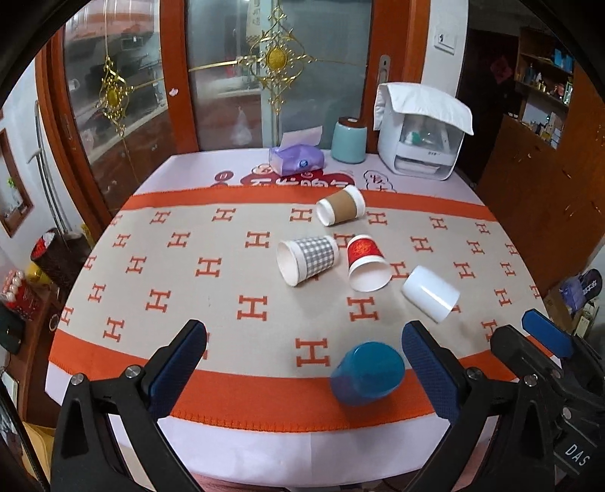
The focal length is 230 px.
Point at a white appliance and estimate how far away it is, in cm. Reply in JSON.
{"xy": [423, 125], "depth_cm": 54.5}
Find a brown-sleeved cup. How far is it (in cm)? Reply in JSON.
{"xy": [343, 205], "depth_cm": 44.7}
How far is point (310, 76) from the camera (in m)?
0.59
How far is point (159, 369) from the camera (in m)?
0.07
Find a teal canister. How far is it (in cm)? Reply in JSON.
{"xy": [349, 137], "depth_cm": 61.8}
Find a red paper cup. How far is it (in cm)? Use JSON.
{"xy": [368, 267], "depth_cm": 35.4}
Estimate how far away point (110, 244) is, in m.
0.42
